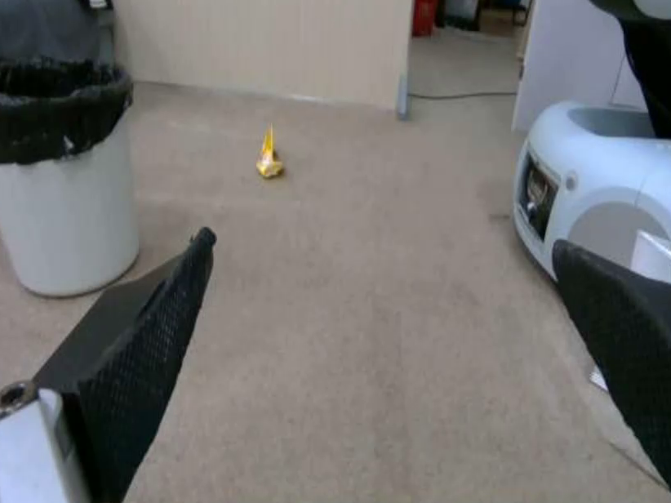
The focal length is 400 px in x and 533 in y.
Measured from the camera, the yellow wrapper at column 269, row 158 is 110.9 cm away.
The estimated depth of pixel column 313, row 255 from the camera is 80.7 cm.
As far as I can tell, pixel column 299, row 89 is 163.8 cm from the camera.
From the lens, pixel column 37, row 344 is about 59.3 cm away.
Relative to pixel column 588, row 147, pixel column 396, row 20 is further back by 85.5 cm.
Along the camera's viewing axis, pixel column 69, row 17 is 132.4 cm out.
